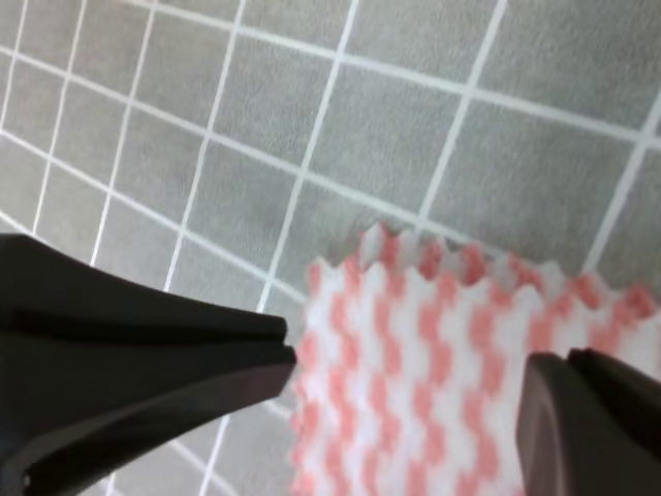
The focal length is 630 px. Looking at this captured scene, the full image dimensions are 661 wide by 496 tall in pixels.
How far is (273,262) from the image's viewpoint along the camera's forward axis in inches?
8.59

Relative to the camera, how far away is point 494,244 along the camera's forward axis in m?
0.172

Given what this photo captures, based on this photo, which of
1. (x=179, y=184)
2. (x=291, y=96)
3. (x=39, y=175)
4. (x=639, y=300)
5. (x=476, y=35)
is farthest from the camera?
(x=39, y=175)

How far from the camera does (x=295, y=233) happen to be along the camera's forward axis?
21.2cm

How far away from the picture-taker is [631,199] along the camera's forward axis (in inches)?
6.03

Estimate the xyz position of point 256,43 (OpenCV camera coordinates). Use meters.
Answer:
(-0.022, -0.078, 0.222)

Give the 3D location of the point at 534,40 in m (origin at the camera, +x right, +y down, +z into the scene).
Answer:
(0.056, -0.059, 0.166)

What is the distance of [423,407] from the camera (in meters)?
0.181

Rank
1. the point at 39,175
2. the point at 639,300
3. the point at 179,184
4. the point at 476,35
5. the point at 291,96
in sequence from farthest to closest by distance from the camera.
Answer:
the point at 39,175 → the point at 179,184 → the point at 291,96 → the point at 476,35 → the point at 639,300

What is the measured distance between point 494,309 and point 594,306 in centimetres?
2.5

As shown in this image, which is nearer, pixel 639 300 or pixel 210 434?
pixel 639 300

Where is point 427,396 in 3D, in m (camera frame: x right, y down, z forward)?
(0.031, 0.037, 0.180)

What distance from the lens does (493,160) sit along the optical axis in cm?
17.3

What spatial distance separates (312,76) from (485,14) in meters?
0.059

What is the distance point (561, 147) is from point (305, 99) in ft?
0.281

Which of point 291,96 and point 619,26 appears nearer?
point 619,26

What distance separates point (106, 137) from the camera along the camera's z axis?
0.274m

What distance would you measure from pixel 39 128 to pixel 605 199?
25.7 centimetres

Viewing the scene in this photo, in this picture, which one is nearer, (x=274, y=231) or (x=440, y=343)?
(x=440, y=343)

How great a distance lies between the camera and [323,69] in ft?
0.674

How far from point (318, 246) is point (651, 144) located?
0.099 m

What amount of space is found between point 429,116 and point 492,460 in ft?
0.321

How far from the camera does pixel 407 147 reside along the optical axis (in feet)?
0.617
